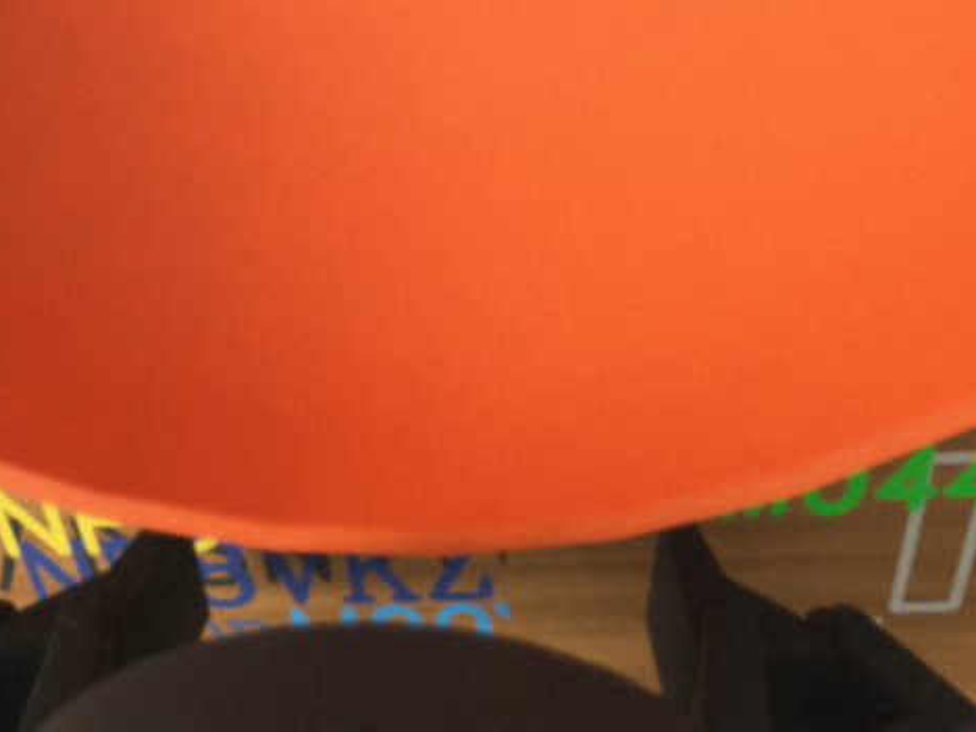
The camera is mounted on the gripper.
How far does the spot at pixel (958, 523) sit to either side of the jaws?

Should be 94 mm to the right.

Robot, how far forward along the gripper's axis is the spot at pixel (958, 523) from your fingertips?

Around 8 mm to go.

